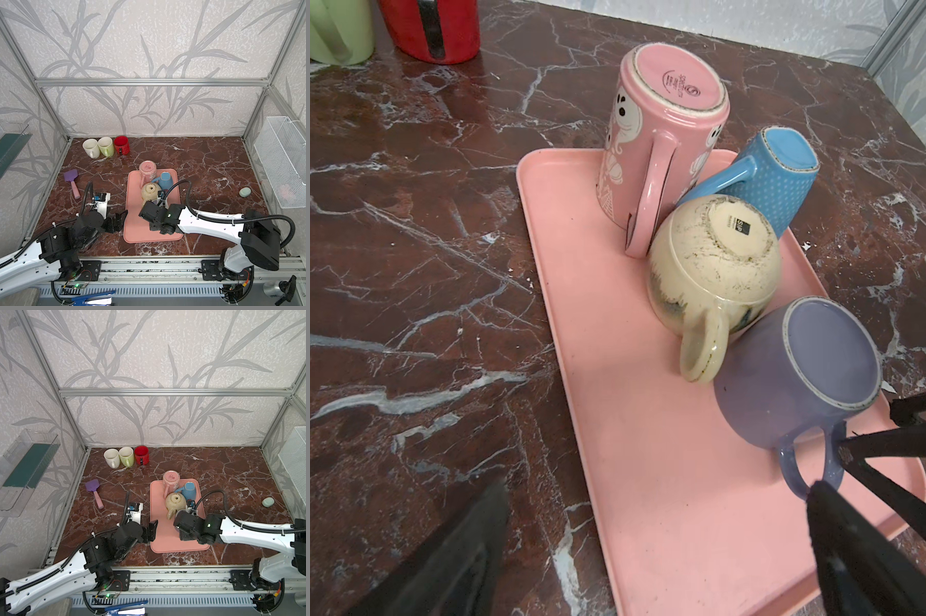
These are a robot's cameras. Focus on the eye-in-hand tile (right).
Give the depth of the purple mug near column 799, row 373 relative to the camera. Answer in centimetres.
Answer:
19.4 centimetres
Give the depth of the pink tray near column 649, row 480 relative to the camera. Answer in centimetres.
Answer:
23.4 centimetres
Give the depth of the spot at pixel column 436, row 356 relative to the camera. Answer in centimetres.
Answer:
25.0 centimetres
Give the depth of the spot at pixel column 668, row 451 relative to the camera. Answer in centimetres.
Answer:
24.4 centimetres
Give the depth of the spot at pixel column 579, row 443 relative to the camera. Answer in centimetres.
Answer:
22.5 centimetres
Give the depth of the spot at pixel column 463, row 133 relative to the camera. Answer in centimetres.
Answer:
34.4 centimetres
